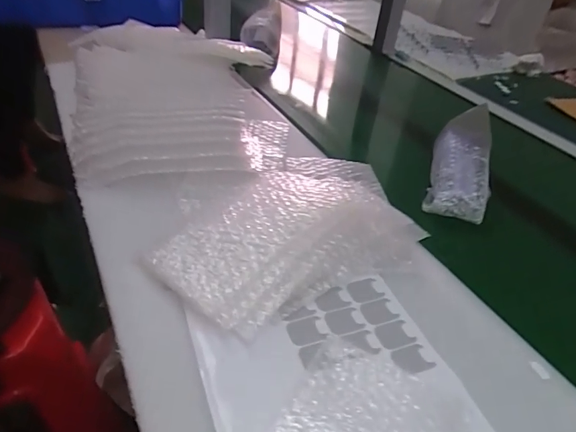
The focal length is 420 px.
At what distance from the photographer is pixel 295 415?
29.8 cm

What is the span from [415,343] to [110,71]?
0.530 meters

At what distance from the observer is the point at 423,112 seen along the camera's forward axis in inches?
38.96

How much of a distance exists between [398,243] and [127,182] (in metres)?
0.314

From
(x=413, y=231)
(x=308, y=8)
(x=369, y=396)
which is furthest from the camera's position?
(x=308, y=8)

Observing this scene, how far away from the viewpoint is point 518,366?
36.8 centimetres

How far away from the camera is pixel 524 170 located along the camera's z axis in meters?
0.789

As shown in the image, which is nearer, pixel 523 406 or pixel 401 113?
pixel 523 406

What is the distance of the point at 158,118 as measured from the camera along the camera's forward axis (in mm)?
526

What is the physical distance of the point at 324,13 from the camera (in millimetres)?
1282

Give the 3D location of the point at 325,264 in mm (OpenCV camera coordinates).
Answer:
(36, 47, 404)

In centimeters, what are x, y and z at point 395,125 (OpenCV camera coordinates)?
(27.1, -22.7, 106.6)

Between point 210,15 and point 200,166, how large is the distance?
0.434 meters

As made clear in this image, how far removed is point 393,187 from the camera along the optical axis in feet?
3.470

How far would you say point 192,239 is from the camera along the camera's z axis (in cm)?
39.9

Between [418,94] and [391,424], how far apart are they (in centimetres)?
83.6

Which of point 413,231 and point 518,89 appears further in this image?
point 518,89

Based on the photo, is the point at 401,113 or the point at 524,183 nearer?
the point at 524,183

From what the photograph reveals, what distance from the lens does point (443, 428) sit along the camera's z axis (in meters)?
0.303

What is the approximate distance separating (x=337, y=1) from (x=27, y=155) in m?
1.331

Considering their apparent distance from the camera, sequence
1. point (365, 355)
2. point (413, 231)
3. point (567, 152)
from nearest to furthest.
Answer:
1. point (365, 355)
2. point (413, 231)
3. point (567, 152)

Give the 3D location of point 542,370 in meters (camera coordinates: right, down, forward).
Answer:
(0.218, 0.132, 0.366)

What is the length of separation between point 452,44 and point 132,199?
0.973 meters
